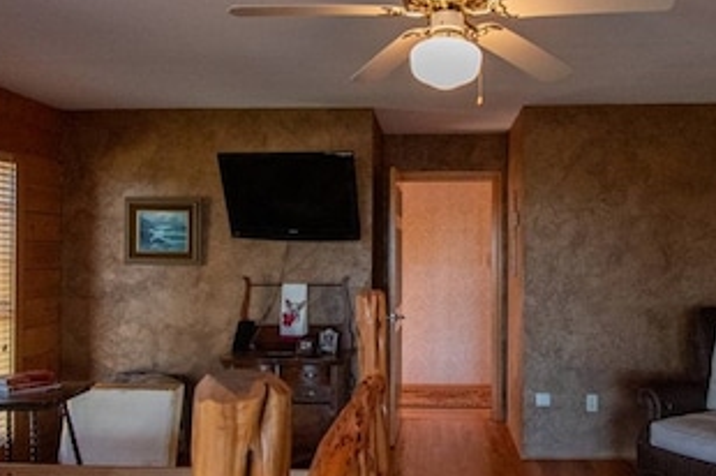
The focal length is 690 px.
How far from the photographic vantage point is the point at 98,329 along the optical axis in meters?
4.91

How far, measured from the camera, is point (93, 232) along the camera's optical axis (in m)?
4.94

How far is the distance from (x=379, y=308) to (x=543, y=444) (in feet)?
8.19

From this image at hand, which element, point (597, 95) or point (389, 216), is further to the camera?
point (389, 216)

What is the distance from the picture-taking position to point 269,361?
4454mm

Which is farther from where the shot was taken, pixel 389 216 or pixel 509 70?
pixel 389 216

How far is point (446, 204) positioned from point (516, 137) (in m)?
2.29

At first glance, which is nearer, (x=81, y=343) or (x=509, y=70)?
(x=509, y=70)

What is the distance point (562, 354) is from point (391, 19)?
2.64 m

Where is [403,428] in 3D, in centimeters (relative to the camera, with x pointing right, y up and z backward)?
(38, -154, -556)

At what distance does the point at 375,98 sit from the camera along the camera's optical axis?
4.44 meters

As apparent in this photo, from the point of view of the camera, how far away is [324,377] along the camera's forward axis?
14.7 feet

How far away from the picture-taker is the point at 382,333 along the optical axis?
105 inches

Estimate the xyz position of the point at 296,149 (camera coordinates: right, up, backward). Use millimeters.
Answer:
(-400, 601, -4768)

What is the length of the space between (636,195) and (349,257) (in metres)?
1.98

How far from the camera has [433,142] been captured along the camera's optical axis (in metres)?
5.74

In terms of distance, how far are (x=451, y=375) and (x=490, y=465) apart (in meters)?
2.71

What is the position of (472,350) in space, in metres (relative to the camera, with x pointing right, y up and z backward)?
(1.22, -1.18, -7.19)

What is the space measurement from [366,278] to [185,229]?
127 cm

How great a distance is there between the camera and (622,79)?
3.88m

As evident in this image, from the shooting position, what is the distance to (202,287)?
15.9ft

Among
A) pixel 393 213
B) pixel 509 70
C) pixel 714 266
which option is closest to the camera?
pixel 509 70

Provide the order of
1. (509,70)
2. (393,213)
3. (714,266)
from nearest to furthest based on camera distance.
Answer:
(509,70), (714,266), (393,213)
